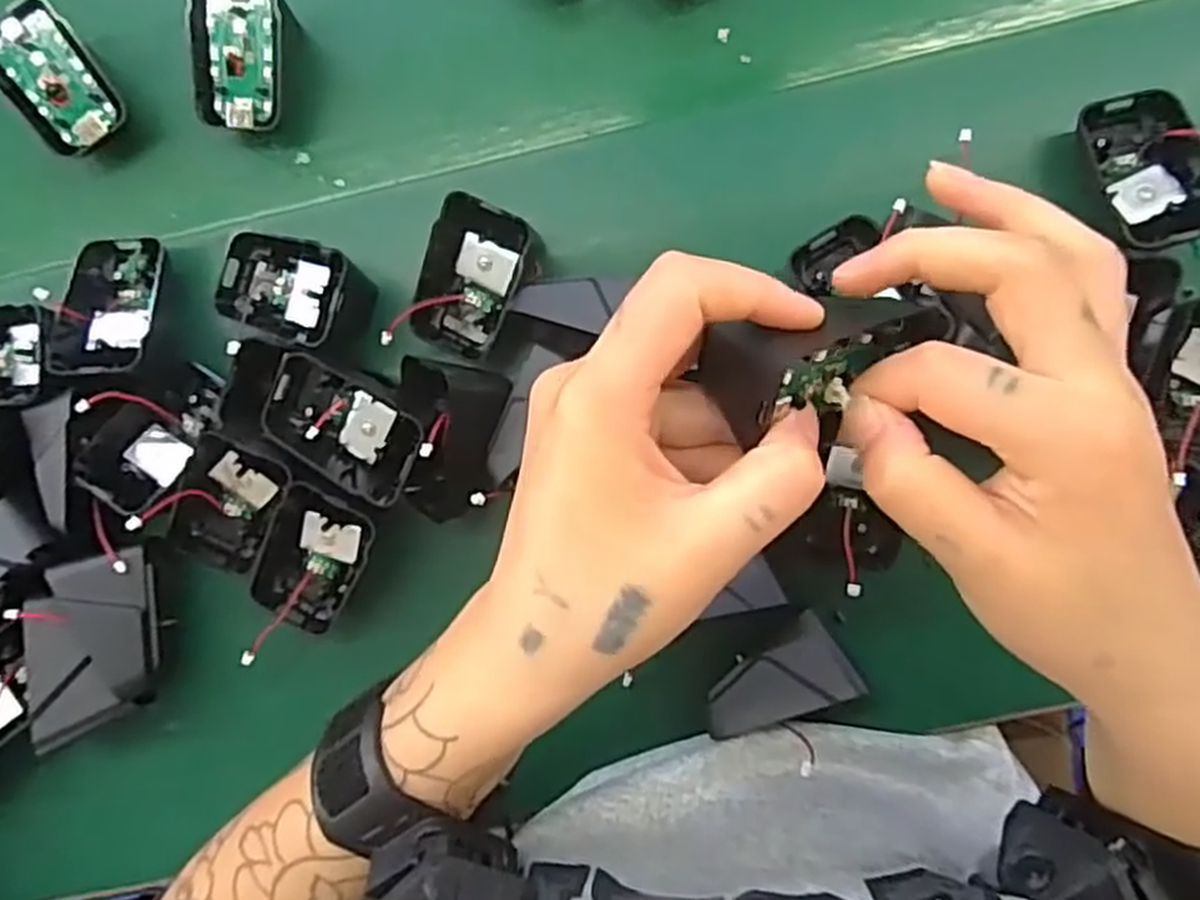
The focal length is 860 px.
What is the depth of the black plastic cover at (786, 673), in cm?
35.4
